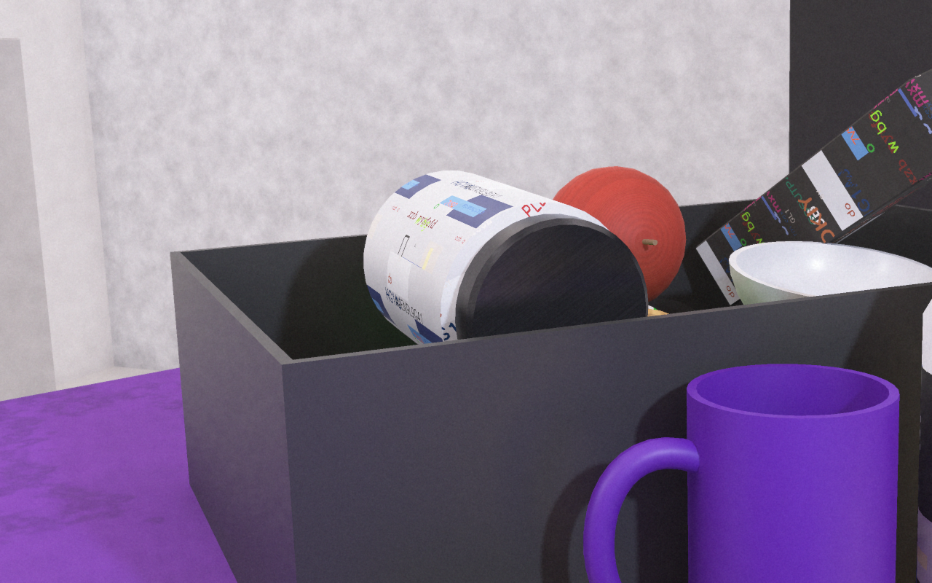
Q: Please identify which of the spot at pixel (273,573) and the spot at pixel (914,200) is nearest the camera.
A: the spot at pixel (273,573)
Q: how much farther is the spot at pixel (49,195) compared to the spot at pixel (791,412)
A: 342.2 centimeters
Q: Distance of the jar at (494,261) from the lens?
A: 43.8 centimeters
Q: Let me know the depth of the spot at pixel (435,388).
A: 41.2 centimeters
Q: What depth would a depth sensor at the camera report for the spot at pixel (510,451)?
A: 42.5 centimeters
